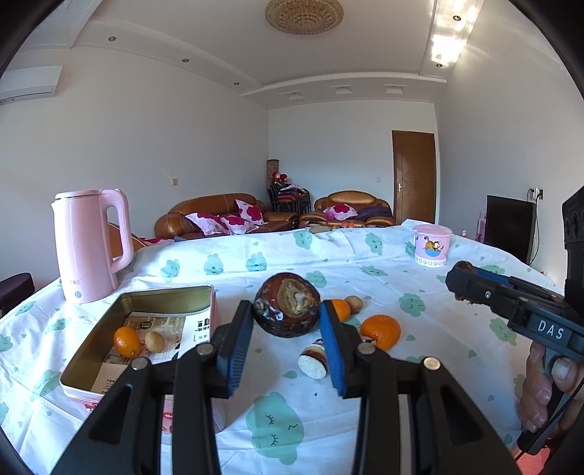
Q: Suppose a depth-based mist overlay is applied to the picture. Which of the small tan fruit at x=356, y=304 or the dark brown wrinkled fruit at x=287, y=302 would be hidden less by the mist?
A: the dark brown wrinkled fruit
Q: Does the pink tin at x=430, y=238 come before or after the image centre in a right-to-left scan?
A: before
